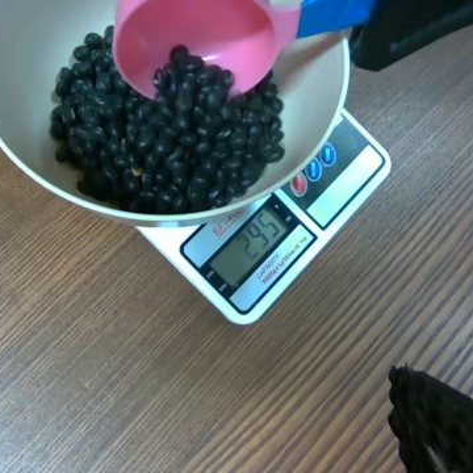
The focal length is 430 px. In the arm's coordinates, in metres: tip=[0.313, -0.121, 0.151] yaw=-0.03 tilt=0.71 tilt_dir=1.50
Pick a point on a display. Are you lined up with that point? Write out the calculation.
Display: pixel (251, 243)
Where the gripper would land if lowered vertically: (189, 362)
Offset right in the image: about 0.036 m
Offset up in the image: about 0.070 m
Image right, in the arm's axes = (cos(yaw), sin(yaw)) = (cos(-0.03), sin(-0.03)) = (1.000, -0.030)
Image up, in the arm's axes = (-sin(yaw), cos(yaw)) = (0.030, 1.000)
Move = offset right * image right + offset up * image up = 0.036 * (1.000, -0.030) + 0.070 * (0.030, 1.000) = (0.038, 0.069) m
Goal = tip + move = (0.313, -0.121) + (0.038, 0.069) = (0.351, -0.052) m
Length of the move = sqrt(0.038^2 + 0.069^2) = 0.079 m
Lined up (within 0.02 m)? 0.079 >= 0.02, so no
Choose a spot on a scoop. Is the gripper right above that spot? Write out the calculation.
Scoop: pixel (237, 32)
Where the gripper would land if lowered vertically: (189, 362)
Offset right in the image: about 0.019 m
Offset up in the image: about 0.157 m
Image right, in the arm's axes = (cos(yaw), sin(yaw)) = (cos(-0.03), sin(-0.03)) = (1.000, -0.030)
Image up, in the arm's axes = (-sin(yaw), cos(yaw)) = (0.030, 1.000)
Move = offset right * image right + offset up * image up = 0.019 * (1.000, -0.030) + 0.157 * (0.030, 1.000) = (0.024, 0.156) m
Goal = tip + move = (0.313, -0.121) + (0.024, 0.156) = (0.337, 0.035) m
Length of the move = sqrt(0.024^2 + 0.156^2) = 0.158 m
Lined up (within 0.02 m)? 0.158 >= 0.02, so no
